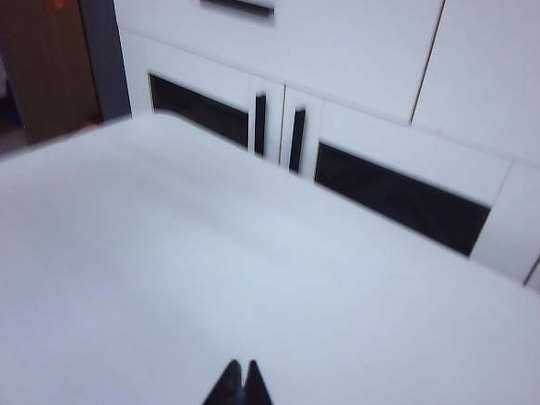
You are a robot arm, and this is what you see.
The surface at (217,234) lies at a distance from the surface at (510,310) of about 33.8 centimetres.
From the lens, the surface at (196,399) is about 34.7 centimetres away.
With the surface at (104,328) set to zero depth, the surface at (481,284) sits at 7.6 centimetres.
